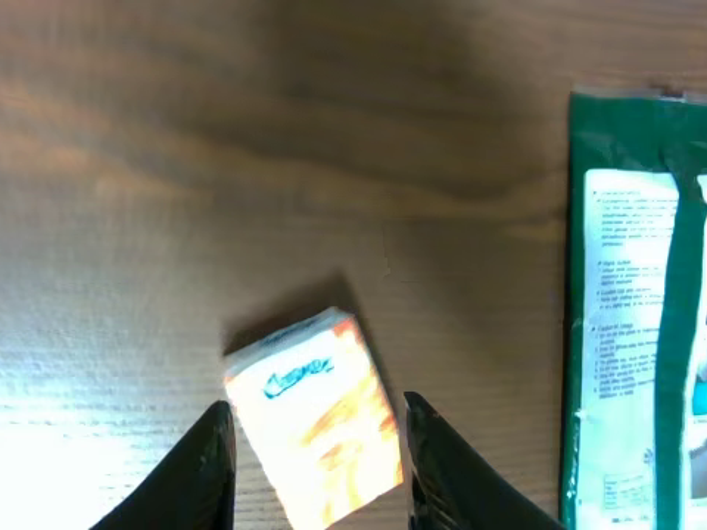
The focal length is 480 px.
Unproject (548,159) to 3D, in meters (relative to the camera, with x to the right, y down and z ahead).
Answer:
(0.098, -0.053, 0.251)

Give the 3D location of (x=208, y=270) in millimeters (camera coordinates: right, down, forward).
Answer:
(-57, 2, 184)

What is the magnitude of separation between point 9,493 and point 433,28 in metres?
0.255

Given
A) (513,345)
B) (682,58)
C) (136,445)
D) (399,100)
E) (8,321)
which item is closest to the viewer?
(8,321)

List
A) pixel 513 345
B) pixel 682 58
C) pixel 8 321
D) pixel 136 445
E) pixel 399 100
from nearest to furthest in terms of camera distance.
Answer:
pixel 8 321, pixel 136 445, pixel 399 100, pixel 513 345, pixel 682 58

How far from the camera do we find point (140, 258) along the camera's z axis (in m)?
0.174

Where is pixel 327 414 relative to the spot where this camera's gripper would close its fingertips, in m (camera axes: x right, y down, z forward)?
(0.000, 0.021, 0.083)

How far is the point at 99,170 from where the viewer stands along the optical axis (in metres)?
0.166

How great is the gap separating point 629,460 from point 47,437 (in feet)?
0.938

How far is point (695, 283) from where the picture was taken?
274 millimetres

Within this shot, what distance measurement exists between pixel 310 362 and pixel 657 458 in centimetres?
22.3

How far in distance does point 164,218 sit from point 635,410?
0.261 metres

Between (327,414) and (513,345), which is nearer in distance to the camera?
(327,414)

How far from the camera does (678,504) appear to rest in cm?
28.7

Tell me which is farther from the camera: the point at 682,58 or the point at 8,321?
the point at 682,58

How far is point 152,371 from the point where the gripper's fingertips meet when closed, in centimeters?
10.8

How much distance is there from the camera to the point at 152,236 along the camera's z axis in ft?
0.574

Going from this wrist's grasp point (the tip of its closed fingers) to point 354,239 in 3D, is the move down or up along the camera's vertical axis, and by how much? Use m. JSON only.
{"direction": "up", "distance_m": 0.046}

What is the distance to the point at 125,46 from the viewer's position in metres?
0.167

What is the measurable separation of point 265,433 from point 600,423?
188 mm

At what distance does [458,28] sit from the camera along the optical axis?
224 millimetres

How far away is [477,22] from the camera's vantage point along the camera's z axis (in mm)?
228

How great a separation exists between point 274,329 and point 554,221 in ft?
0.507

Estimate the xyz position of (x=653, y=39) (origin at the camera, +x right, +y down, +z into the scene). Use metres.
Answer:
(0.162, -0.123, 0.274)

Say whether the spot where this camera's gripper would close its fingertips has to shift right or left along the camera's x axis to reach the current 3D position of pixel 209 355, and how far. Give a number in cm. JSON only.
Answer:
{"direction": "left", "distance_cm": 4.8}

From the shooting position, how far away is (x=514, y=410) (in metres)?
0.253

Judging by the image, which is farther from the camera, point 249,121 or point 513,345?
point 513,345
